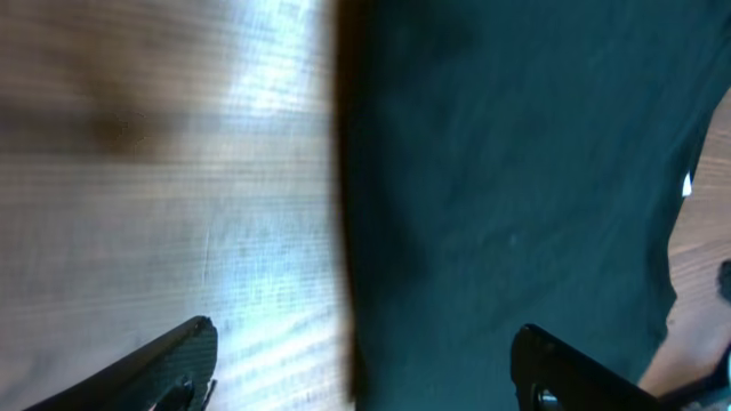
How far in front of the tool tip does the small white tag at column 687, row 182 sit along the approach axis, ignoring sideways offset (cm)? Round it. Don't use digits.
seventeen centimetres

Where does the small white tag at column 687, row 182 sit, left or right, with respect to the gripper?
right

